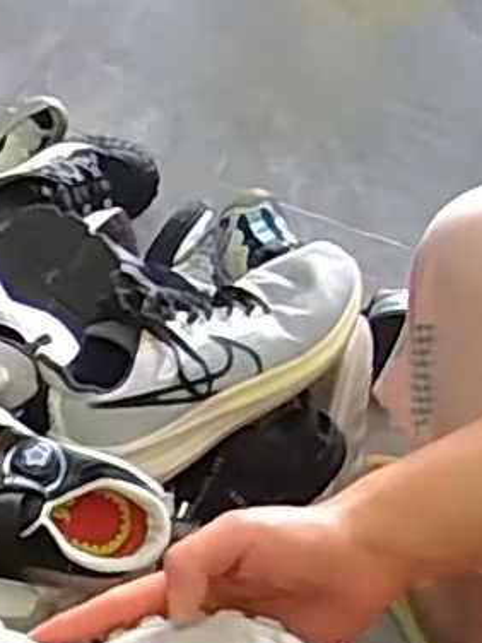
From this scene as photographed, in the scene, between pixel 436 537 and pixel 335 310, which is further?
pixel 335 310

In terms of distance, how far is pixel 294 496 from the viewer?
71.7 centimetres

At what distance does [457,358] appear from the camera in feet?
1.711

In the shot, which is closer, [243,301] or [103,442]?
[103,442]

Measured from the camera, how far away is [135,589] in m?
0.426

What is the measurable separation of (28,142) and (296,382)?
1.562 feet

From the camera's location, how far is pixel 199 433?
69.2cm

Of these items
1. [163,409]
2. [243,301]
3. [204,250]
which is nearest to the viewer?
[163,409]

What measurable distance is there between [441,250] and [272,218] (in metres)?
0.513

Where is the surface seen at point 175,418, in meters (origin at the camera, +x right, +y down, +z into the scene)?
(-0.045, 0.066, 0.684)

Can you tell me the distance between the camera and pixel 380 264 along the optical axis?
105.8 centimetres

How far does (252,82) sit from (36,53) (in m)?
0.266

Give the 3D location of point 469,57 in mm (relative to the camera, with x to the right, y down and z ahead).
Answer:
(275, -320, 1262)

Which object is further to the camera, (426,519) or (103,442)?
(103,442)

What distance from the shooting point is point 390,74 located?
4.003ft

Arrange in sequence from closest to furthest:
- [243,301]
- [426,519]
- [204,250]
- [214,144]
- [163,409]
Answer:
[426,519] < [163,409] < [243,301] < [204,250] < [214,144]

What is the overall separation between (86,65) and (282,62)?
232mm

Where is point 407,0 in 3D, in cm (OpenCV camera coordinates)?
(21.0, -40.7, 131.9)

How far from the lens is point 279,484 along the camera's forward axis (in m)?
0.714

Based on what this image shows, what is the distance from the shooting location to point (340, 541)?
0.424 metres

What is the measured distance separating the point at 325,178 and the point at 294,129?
7.9cm

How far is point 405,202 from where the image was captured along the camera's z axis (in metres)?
1.091

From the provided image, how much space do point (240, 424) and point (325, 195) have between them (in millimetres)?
454
